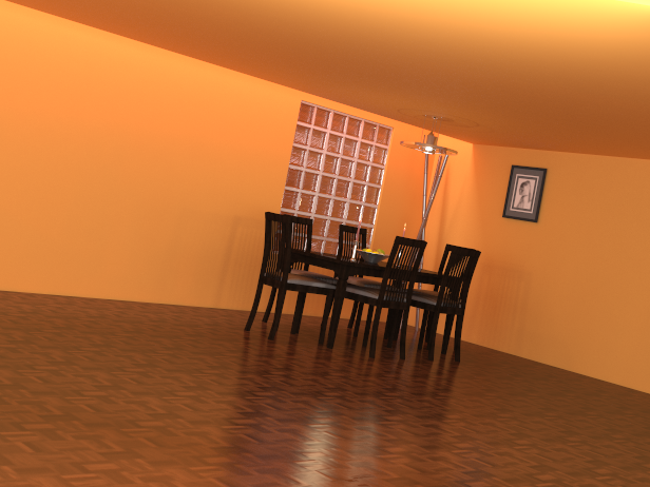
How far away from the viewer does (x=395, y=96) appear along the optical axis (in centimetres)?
621

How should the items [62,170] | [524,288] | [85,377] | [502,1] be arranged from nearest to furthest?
[502,1], [85,377], [62,170], [524,288]

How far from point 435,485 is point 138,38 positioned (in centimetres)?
369

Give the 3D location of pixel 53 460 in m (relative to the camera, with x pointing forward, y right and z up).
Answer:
(2.80, -0.79, -0.63)

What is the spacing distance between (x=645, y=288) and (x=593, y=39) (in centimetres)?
373

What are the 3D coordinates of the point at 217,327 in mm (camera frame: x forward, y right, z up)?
(6180, -693, -544)

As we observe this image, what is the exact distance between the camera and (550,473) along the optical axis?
371cm

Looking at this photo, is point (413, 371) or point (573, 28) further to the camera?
point (413, 371)

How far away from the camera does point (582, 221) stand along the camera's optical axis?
24.0ft

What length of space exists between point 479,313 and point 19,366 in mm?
4763

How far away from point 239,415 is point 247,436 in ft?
1.04

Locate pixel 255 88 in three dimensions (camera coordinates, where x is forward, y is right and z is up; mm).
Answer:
(7137, -525, 1187)

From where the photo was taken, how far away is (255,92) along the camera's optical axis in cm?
715

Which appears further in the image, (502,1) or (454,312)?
(454,312)

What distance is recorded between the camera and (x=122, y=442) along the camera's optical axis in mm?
3114

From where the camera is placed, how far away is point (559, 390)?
6.08 meters

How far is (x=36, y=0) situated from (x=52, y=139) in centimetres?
118

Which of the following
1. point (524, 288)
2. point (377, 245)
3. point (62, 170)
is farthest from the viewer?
point (377, 245)

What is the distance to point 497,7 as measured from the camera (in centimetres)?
338

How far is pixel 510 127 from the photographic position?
6621 mm

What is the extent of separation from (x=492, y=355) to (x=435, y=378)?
183 cm

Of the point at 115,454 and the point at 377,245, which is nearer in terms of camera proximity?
the point at 115,454

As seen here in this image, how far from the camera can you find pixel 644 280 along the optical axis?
687 centimetres
